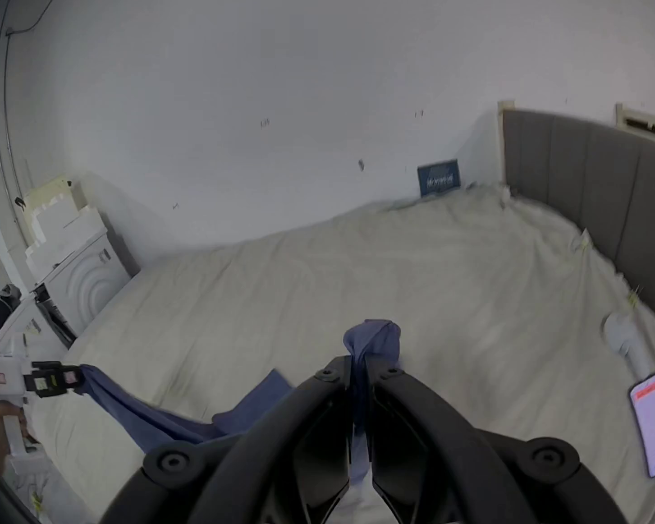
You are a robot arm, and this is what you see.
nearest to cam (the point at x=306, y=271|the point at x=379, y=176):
the point at x=306, y=271
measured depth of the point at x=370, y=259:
70 centimetres
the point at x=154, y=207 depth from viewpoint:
125 centimetres
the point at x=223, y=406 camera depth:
44 centimetres
